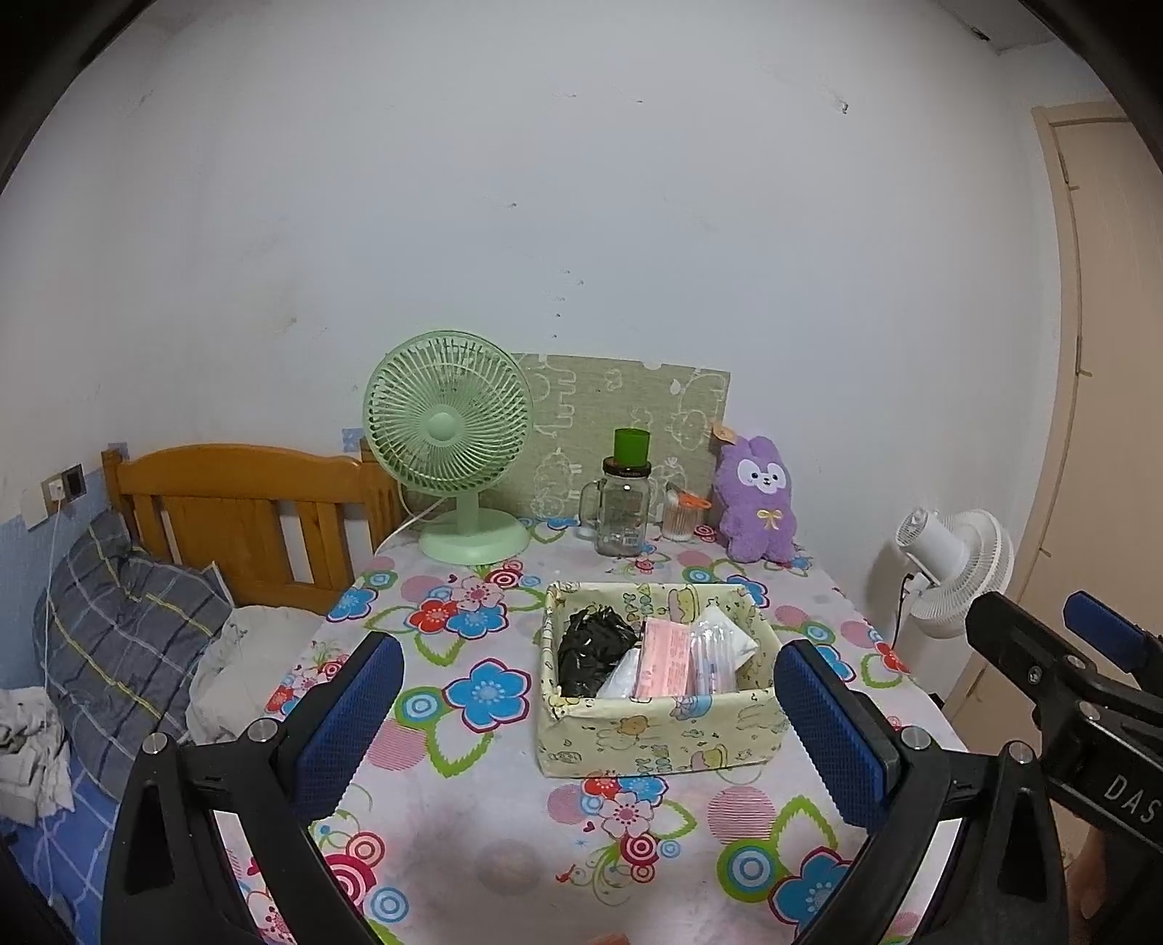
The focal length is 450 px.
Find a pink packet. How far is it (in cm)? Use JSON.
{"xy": [665, 658], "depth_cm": 33.8}
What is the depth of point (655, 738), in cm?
28.8
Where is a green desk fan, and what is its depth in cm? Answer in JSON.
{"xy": [454, 451], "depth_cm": 52.2}
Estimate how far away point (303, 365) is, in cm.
67.0
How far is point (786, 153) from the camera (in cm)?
55.9
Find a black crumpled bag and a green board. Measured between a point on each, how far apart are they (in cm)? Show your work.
Black crumpled bag: at (592, 648), depth: about 35.1 cm
Green board: at (625, 415), depth: about 74.5 cm
Difference across the image: about 27.7 cm
Depth difference = 74.5 - 35.1 = 39.4 cm
Straight-line distance = sqrt(difference across the image^2 + depth difference^2) = sqrt(27.7^2 + 39.4^2) = 48.2 cm
